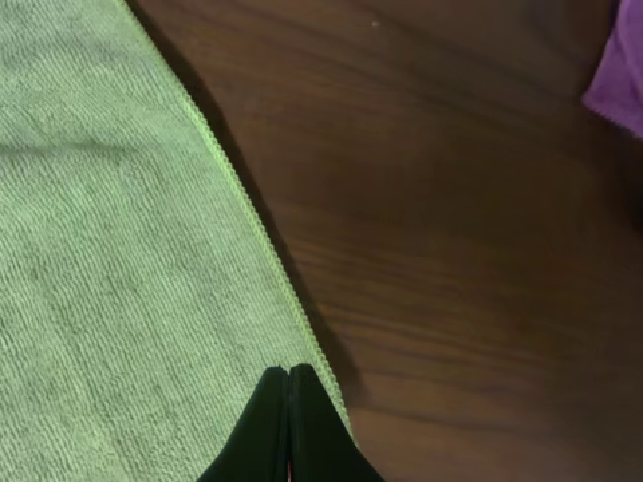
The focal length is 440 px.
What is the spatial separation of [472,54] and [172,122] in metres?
0.151

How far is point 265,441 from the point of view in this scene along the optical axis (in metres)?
0.062

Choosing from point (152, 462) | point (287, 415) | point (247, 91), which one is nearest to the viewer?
point (287, 415)

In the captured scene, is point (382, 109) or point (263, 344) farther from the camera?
point (382, 109)

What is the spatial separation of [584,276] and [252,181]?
171mm

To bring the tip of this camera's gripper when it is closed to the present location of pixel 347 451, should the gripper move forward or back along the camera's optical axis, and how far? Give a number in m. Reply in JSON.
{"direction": "back", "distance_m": 0.035}

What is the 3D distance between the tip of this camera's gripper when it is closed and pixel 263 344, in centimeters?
9.5

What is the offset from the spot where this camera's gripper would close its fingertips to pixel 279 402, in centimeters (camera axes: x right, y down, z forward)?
(0.1, -0.7, -2.0)

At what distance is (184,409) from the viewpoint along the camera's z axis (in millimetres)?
179

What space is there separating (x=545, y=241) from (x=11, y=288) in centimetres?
24.5

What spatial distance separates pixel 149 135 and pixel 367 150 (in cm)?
10.0

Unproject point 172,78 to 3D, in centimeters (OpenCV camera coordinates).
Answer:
(-6.7, -7.3, 18.8)

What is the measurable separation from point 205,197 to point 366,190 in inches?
2.91

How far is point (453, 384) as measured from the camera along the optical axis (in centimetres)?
20.8

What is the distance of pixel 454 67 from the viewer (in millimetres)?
221

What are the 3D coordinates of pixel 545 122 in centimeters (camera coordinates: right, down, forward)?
(11.3, -6.0, 23.0)

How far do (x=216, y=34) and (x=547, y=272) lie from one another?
0.195 meters

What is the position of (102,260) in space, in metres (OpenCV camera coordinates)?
(-0.093, 0.008, 0.176)

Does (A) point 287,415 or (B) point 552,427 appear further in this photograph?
(B) point 552,427

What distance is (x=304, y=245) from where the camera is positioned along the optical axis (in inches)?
7.75

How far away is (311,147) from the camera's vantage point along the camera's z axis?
0.660 ft

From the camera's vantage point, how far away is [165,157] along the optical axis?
185 millimetres

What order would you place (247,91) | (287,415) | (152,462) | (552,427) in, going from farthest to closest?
(552,427) → (247,91) → (152,462) → (287,415)

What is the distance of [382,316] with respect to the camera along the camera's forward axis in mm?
203

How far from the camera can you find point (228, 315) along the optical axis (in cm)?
18.6

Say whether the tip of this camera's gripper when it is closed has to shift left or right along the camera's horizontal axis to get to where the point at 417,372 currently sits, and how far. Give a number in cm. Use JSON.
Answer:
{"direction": "right", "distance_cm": 5.2}
